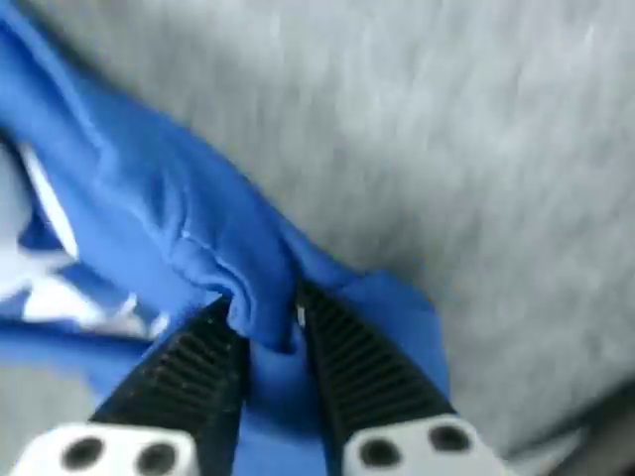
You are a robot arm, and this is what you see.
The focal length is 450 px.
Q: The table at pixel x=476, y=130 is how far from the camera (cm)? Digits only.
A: 12.1
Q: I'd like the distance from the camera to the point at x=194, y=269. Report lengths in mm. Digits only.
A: 122
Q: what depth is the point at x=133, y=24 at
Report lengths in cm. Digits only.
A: 11.3
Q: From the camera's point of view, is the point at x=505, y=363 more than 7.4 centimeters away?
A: Yes.
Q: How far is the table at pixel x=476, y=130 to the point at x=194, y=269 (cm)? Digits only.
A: 8.4
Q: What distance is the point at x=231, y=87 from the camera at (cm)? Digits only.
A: 12.0
